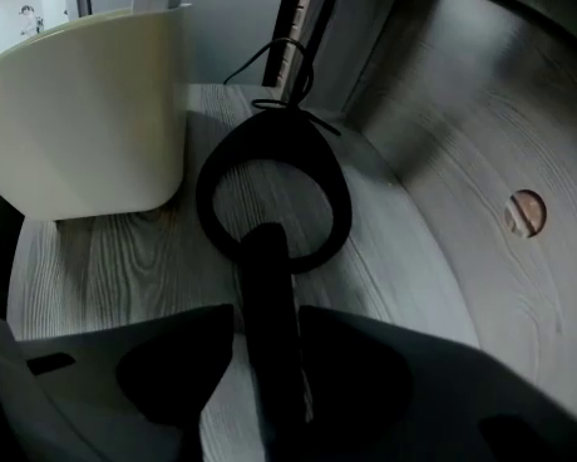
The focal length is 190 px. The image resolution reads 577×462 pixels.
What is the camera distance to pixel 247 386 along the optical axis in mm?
100

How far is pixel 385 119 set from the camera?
0.257m

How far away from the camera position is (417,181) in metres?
0.240

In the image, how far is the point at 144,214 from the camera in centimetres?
12.5

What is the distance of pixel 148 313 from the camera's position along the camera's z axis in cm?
9.8

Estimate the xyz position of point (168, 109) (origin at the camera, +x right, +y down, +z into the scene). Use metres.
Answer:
(-0.058, -0.060, 0.070)

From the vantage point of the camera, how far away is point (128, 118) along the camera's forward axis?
54mm

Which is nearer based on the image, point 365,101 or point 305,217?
point 305,217

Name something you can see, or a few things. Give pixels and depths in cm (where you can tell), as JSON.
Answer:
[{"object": "black ring", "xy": [208, 207]}, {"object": "black remote control", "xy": [267, 278]}, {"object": "tabletop", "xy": [94, 265], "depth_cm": 9.4}]

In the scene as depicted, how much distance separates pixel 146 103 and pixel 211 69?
1.872ft

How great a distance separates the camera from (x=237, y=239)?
0.471 feet

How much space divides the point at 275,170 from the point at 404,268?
6.59 inches

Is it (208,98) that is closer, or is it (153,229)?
(153,229)

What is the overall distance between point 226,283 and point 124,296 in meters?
0.072

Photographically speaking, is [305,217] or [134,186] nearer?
[134,186]

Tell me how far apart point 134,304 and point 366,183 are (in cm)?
26.3

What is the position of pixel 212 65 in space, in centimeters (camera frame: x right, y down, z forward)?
(-20.6, -47.9, 40.1)

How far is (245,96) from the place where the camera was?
0.255 meters
